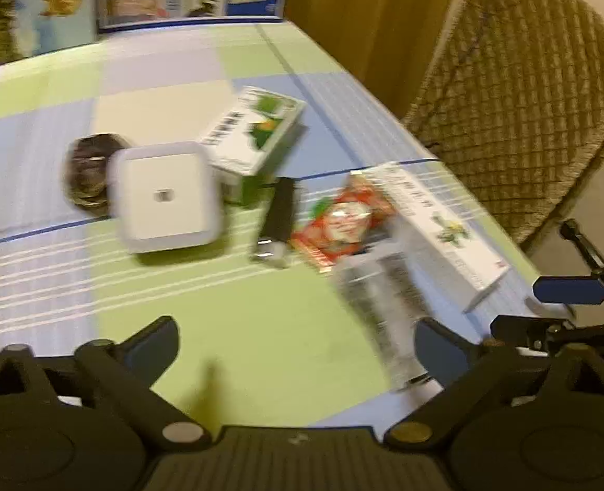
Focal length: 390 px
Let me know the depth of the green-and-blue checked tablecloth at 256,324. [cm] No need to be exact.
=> 22 centimetres.
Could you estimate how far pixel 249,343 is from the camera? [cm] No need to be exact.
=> 21 centimetres.
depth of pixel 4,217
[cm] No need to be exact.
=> 23 centimetres.
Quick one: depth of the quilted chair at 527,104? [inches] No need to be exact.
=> 24 inches.
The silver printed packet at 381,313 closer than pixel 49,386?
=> No.
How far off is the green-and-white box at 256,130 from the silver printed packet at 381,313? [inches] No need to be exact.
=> 6 inches.
